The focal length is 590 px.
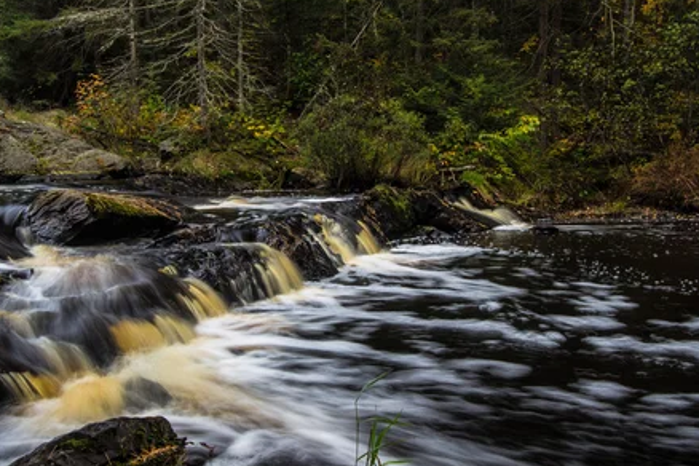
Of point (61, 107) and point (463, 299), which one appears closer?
point (463, 299)

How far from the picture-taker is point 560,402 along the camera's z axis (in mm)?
4259

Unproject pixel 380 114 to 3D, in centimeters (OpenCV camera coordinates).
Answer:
(83, -316, 1590)

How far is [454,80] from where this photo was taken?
1854cm

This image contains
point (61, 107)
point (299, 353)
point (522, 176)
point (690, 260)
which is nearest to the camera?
point (299, 353)

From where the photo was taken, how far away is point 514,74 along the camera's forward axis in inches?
719

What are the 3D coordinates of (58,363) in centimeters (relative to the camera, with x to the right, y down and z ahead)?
(-227, 101, 454)

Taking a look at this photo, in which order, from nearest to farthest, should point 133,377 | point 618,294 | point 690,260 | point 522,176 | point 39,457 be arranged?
1. point 39,457
2. point 133,377
3. point 618,294
4. point 690,260
5. point 522,176

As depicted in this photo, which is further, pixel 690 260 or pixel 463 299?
pixel 690 260

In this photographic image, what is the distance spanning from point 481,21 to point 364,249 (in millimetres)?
10622

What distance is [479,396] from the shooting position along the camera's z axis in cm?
444

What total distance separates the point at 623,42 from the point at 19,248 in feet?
56.8

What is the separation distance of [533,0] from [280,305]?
51.6ft

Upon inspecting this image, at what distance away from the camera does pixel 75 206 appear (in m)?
8.17

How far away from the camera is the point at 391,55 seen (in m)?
19.2

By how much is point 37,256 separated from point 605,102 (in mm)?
15533

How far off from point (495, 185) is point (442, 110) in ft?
9.76

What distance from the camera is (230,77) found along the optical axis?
58.1 feet

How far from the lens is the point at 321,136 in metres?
13.5

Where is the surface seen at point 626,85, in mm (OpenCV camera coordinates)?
(7703, -4094, 16688)

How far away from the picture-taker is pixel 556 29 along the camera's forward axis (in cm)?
1909

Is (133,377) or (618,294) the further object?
(618,294)

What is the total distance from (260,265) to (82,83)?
51.9 ft
